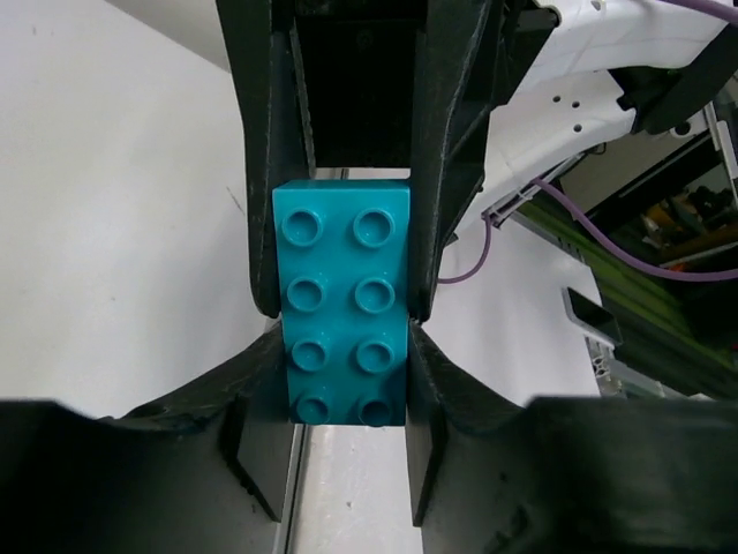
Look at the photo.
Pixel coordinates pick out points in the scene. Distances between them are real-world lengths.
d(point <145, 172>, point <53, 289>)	16.5 cm
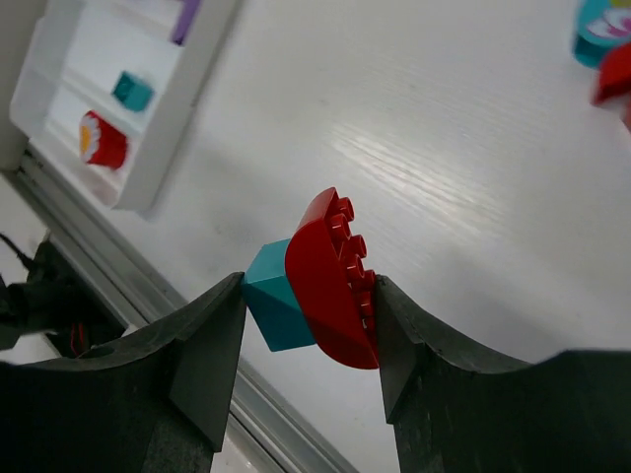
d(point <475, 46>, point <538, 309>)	19.0 cm
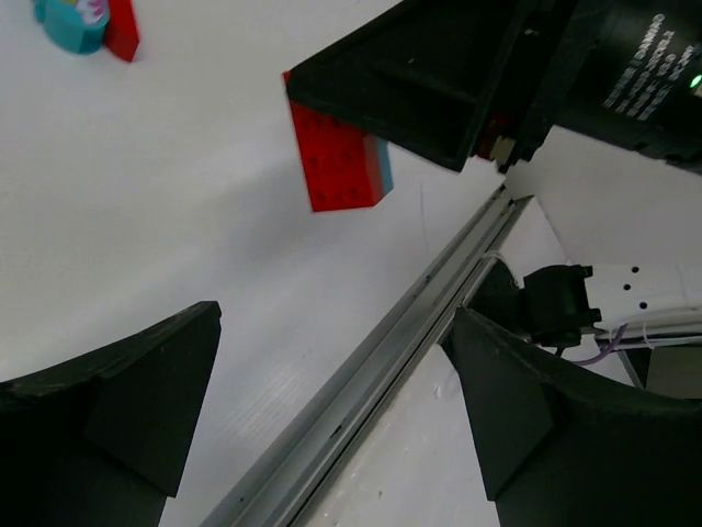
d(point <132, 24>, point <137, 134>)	8.1 cm
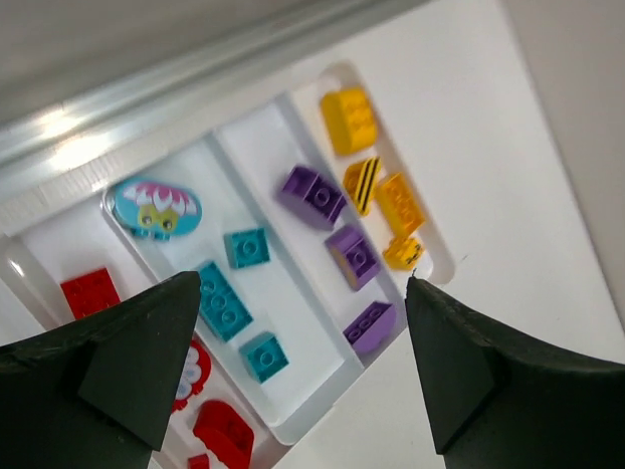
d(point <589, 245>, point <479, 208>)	26.9 cm
